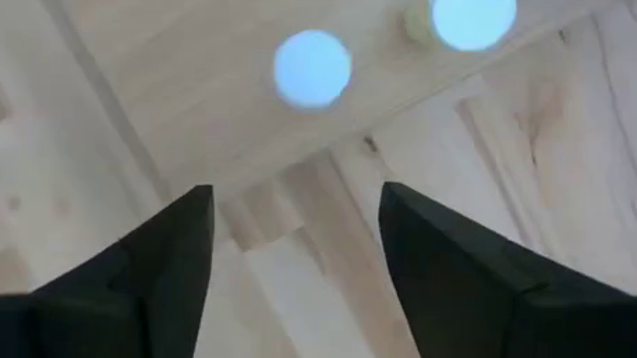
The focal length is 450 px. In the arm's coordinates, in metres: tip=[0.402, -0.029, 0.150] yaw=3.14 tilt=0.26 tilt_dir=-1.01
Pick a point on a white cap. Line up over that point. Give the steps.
White cap: at (311, 63)
Spot straight below the gripper: (313, 130)
Gap right in the image ~ 0.000 m
Gap up in the image ~ 0.033 m
Image right, in the arm's axes = (cos(yaw), sin(yaw)) = (cos(3.14), sin(3.14)) = (-1.000, 0.002)
Image up, in the arm's axes = (-sin(yaw), cos(yaw)) = (-0.002, -1.000)
Move = gap right * image right + gap up * image up = 0.000 * (-1.000, 0.002) + 0.033 * (-0.002, -1.000) = (0.000, -0.033) m
Goal = tip + move = (0.402, -0.029) + (0.000, -0.033) = (0.402, -0.062) m
Length of the move = sqrt(0.000**2 + (-0.033)**2) = 0.033 m
Lined up before moving (within 0.02 m)? 0.033 >= 0.02, so no
